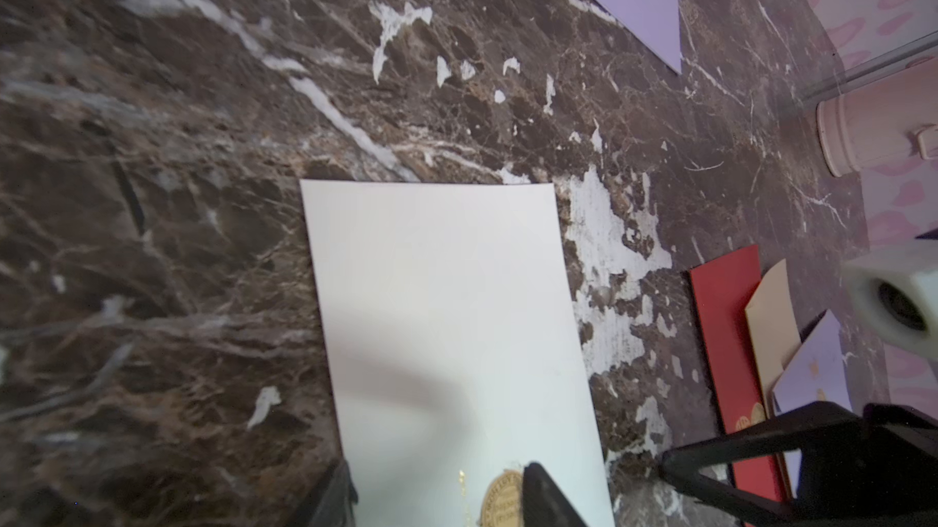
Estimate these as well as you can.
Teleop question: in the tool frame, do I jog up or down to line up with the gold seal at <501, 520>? down
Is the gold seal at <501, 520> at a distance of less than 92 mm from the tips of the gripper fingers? yes
